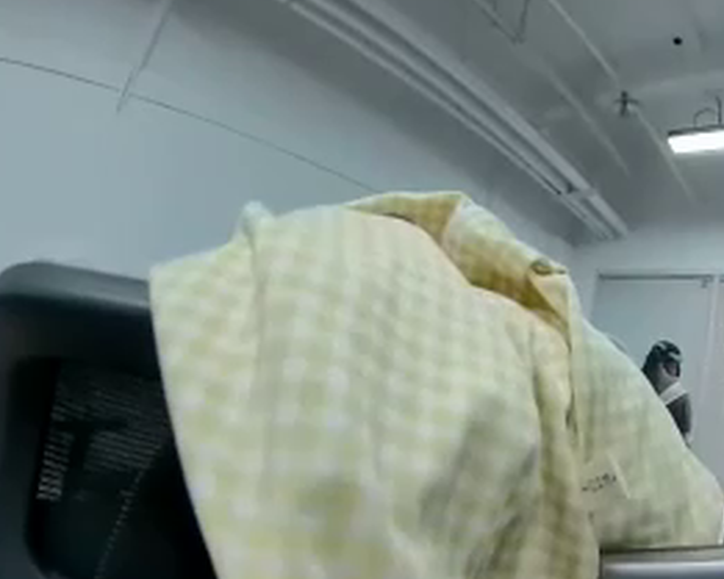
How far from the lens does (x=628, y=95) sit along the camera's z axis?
6.774 ft

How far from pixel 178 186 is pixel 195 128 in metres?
0.29

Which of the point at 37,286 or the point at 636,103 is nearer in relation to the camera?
the point at 37,286

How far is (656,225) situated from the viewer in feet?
10.39

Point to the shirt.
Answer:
(378, 466)

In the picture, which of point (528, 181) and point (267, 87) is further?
point (528, 181)

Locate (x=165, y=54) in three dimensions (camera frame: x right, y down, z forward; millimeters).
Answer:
(-906, -1120, 1843)

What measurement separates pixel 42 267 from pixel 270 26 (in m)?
2.51

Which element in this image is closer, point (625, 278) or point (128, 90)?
point (128, 90)

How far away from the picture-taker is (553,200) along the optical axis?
3.62 m

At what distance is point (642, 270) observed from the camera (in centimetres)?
314.7

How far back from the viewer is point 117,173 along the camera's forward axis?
5.639 feet

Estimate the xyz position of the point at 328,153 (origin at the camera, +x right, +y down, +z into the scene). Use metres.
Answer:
(-0.183, -0.739, 2.312)

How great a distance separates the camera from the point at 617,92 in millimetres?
2800

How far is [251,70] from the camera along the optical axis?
2.08m

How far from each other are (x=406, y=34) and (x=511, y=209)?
1.71 metres

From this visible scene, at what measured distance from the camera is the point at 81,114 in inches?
64.52

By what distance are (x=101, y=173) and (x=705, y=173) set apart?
4.12m
